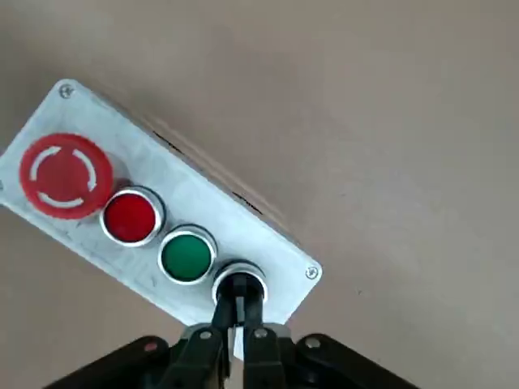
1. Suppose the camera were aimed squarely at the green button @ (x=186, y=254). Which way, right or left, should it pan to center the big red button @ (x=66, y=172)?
left
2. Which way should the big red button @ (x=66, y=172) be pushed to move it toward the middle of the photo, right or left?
right
